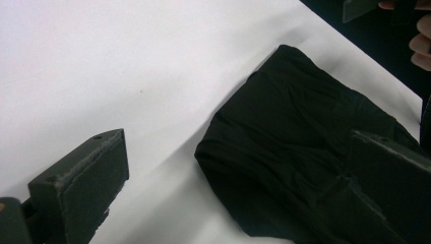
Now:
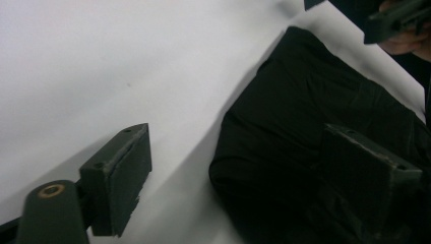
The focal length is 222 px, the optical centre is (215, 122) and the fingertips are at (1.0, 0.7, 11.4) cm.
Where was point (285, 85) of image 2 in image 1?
[269, 93]
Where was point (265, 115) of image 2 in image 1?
[249, 116]
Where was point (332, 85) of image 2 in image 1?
[315, 94]
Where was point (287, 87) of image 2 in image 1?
[271, 95]
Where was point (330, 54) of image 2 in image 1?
[316, 67]
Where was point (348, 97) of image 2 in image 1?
[329, 104]
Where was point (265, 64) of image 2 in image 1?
[252, 75]
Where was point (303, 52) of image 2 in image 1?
[287, 65]
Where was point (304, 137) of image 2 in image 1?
[282, 135]
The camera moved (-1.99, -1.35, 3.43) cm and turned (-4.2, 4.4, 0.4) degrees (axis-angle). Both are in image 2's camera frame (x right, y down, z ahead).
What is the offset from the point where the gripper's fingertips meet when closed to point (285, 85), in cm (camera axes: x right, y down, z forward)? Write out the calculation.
Match in image 1: (269, 93)
Lens distortion: small
Without the rotation = (269, 93) rotated by (4.2, -4.4, -0.4) degrees = (252, 77)
Parallax in x = 252 - 285 = -33 px
Pixels from centre = 252 - 215 = 37 px
Depth = (focal length * move right - pixels from centre * move ahead) / parallax = (222 * (-1.99) - 37 * 3.43) / (-33) = (-441.78 - 126.91) / (-33) = -568.69 / (-33) = 17.2 cm
Right of the camera = (x - centre x) * depth / focal length = (285 - 215) * 17.2 / 222 = 5.4 cm
Down from the camera = (y - centre y) * depth / focal length = (85 - 122) * 17.2 / 222 = -2.9 cm
From the fingertips = (right, down, depth) - fingertips = (5.4, -2.9, 17.2) - (1.0, 0.7, 11.4) = (4.4, -3.6, 5.8) cm
If I closed now, would that point be between the fingertips? no
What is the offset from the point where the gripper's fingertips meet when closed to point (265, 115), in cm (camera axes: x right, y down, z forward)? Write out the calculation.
Match in image 1: (249, 116)
Lens distortion: small
Without the rotation = (249, 116) rotated by (4.2, -4.4, -0.4) degrees = (232, 100)
Parallax in x = 232 - 265 = -33 px
Pixels from centre = 232 - 215 = 17 px
Depth = (focal length * move right - pixels from centre * move ahead) / parallax = (222 * (-1.99) - 17 * 3.43) / (-33) = (-441.78 - 58.31) / (-33) = -500.09 / (-33) = 15.2 cm
Right of the camera = (x - centre x) * depth / focal length = (265 - 215) * 15.2 / 222 = 3.4 cm
Down from the camera = (y - centre y) * depth / focal length = (115 - 122) * 15.2 / 222 = -0.5 cm
From the fingertips = (right, down, depth) - fingertips = (3.4, -0.5, 15.2) - (1.0, 0.7, 11.4) = (2.4, -1.2, 3.8) cm
If I closed now, would that point be between the fingertips? no
